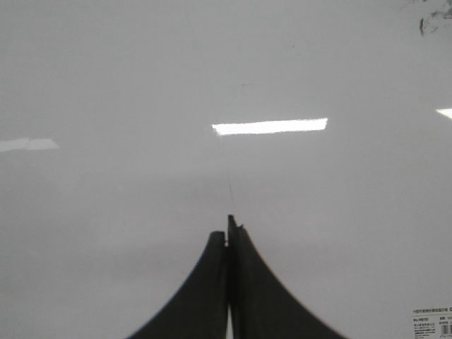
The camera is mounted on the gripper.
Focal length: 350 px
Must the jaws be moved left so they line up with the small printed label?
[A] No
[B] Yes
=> A
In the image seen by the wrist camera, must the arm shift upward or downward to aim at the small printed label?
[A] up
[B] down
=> B
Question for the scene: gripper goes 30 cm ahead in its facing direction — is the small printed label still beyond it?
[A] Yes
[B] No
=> B
